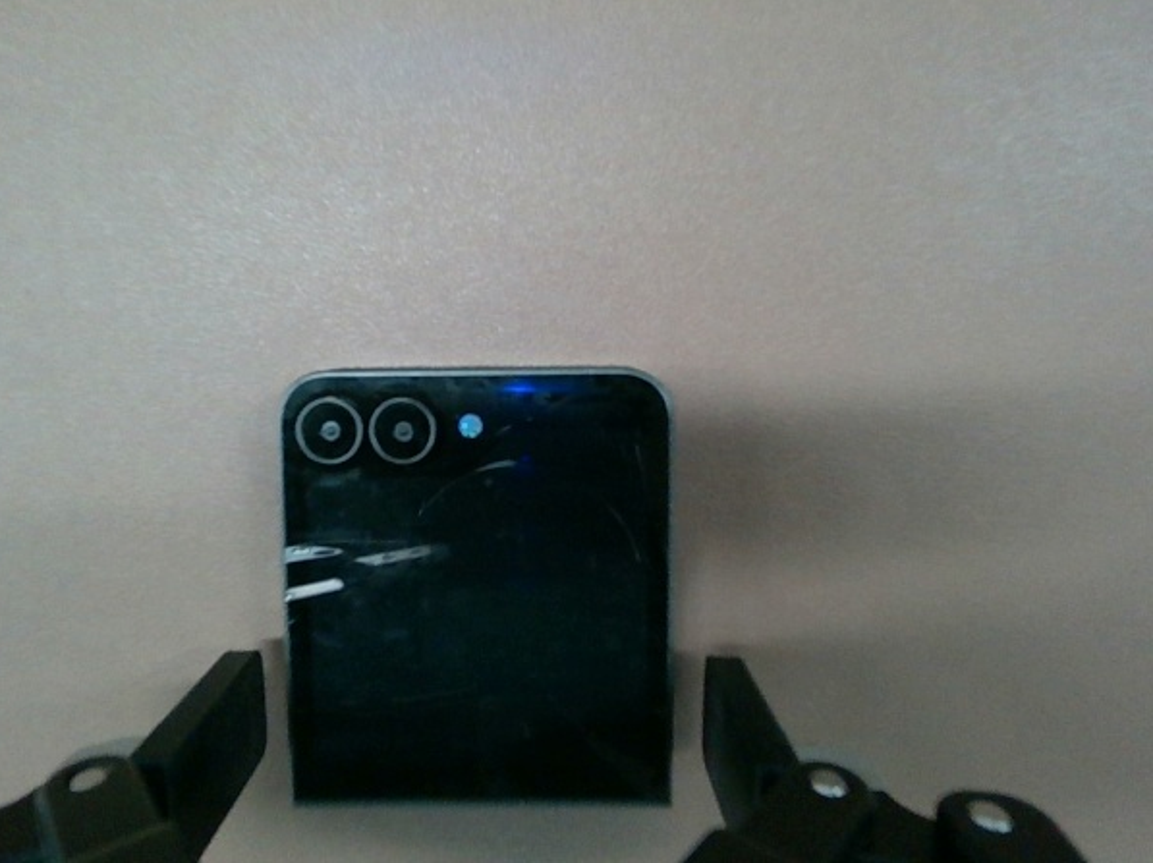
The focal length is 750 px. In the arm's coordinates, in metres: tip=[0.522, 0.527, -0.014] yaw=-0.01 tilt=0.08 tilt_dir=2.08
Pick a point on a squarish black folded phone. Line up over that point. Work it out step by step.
Squarish black folded phone: at (474, 585)
Spot straight below the gripper: (490, 674)
Error right in the image ≈ 0.001 m
Error up in the image ≈ 0.027 m
Image right, in the arm's axes = (cos(yaw), sin(yaw)) = (cos(-0.01), sin(-0.01)) = (1.000, -0.010)
Image up, in the arm's axes = (-sin(yaw), cos(yaw)) = (0.010, 1.000)
Move = error right × image right + error up × image up = 0.001 × (1.000, -0.010) + 0.027 × (0.010, 1.000) = (0.001, 0.027) m
Goal = tip + move = (0.522, 0.527) + (0.001, 0.027) = (0.523, 0.554) m
Length of the move = √(0.001² + 0.027²) = 0.027 m
Already lined up (within 0.02 m)? 0.027 ≥ 0.02, so no
